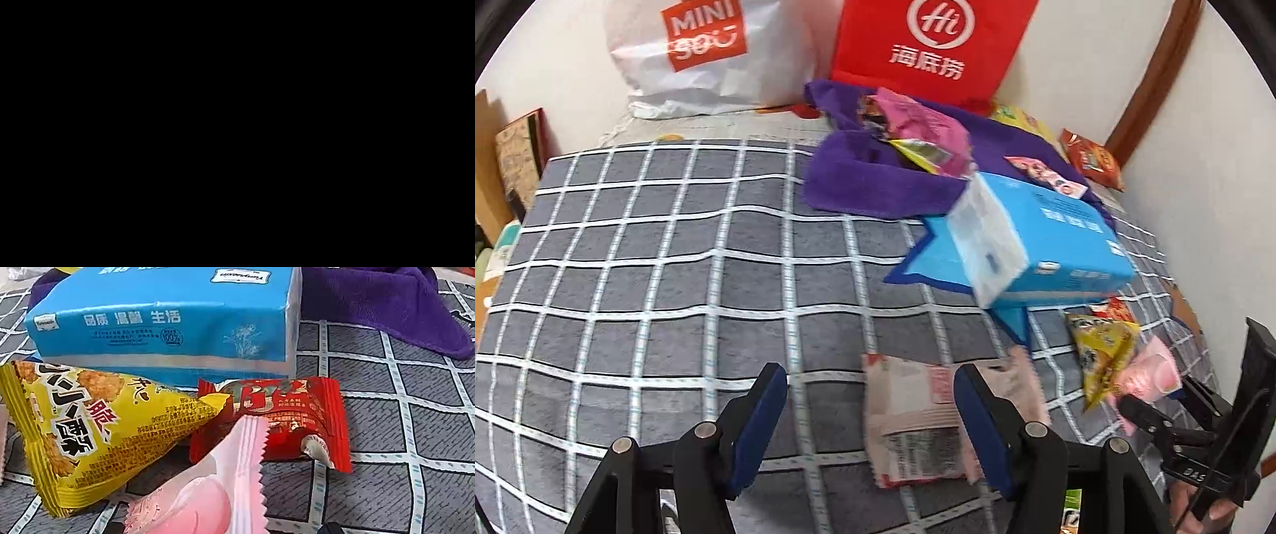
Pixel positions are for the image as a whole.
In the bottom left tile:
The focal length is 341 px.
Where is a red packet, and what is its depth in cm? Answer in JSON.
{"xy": [283, 417], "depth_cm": 12.9}
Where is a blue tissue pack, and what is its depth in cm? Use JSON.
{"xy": [173, 309], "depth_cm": 14.6}
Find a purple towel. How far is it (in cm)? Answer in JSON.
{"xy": [376, 293], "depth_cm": 19.2}
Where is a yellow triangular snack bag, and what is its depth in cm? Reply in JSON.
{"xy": [91, 433], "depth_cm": 11.9}
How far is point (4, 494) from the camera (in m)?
0.147
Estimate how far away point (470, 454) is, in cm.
13.1
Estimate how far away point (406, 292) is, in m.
0.183
